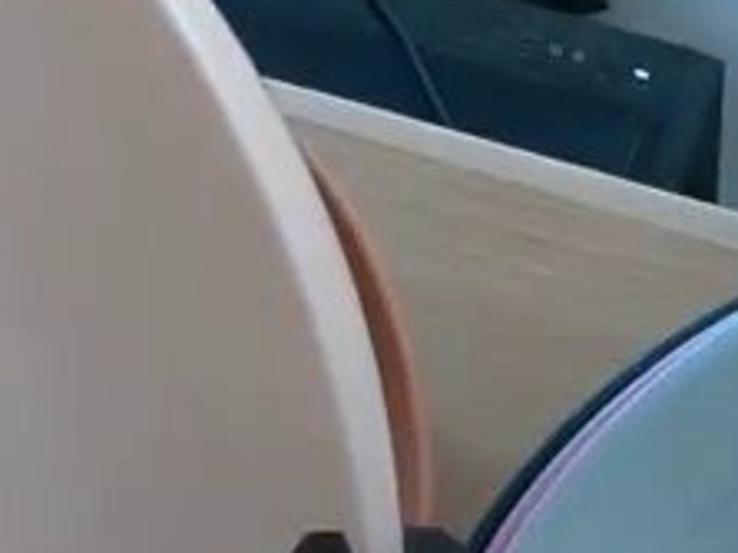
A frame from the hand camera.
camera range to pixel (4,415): 127 mm
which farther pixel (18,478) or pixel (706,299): pixel (706,299)
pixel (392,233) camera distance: 197 mm
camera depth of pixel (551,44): 741 mm
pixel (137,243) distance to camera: 111 mm
